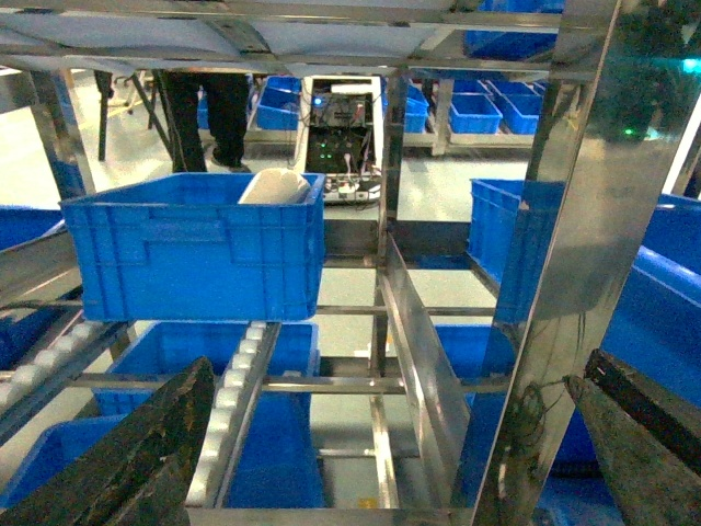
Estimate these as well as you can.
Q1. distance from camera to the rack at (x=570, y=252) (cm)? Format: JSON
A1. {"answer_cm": 17.7}

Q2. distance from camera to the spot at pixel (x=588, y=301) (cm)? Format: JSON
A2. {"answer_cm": 18.8}

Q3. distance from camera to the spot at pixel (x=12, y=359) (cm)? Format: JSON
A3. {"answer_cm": 85.2}

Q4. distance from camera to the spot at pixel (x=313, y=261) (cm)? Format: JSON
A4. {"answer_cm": 64.9}

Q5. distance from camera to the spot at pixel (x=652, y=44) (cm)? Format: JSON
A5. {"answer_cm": 14.1}

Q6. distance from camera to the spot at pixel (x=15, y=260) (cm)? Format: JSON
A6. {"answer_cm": 76.7}

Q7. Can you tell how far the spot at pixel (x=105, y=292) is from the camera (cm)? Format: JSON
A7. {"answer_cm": 58.2}

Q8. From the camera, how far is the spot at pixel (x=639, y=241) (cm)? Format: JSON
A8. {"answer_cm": 17.9}

